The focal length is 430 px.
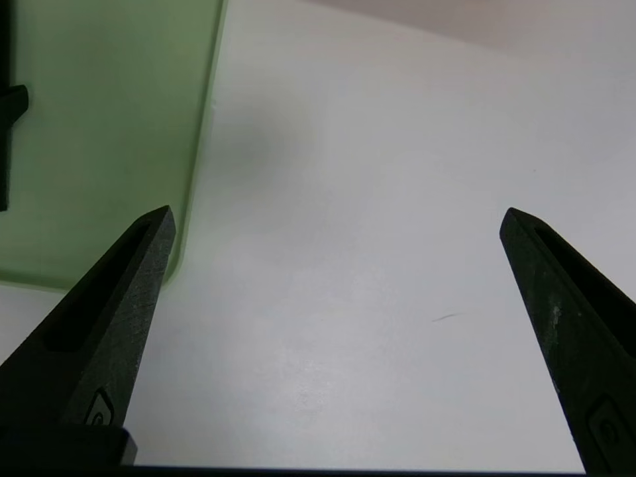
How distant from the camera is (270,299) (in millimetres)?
300

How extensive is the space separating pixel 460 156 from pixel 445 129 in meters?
0.023

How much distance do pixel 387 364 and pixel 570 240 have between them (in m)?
0.179

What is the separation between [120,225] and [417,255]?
21.0 cm

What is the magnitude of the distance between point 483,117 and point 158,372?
0.302 m

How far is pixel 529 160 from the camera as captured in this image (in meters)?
0.343

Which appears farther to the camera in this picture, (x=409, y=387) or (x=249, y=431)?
(x=409, y=387)

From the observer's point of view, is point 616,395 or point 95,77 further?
point 95,77

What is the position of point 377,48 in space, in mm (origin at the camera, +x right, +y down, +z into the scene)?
(43, -139, 317)

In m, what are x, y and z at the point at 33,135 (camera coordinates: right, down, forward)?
(-0.183, -0.066, 0.266)

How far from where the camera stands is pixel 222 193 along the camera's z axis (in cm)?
29.3

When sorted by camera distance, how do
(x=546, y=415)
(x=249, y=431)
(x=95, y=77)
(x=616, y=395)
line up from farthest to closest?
(x=546, y=415) > (x=249, y=431) > (x=95, y=77) > (x=616, y=395)

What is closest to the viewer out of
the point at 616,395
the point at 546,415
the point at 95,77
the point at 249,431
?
the point at 616,395

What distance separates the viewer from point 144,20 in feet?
0.921

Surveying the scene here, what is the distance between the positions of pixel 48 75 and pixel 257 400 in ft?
0.842

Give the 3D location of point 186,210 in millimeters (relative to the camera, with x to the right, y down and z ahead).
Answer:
(-89, -19, 287)

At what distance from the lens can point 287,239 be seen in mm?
302

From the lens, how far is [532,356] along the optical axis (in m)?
0.343

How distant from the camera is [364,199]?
1.031 ft

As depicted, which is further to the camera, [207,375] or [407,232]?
[407,232]

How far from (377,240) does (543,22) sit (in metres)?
0.221

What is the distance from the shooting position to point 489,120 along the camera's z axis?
33.6 cm

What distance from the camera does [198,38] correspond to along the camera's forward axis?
0.946 ft
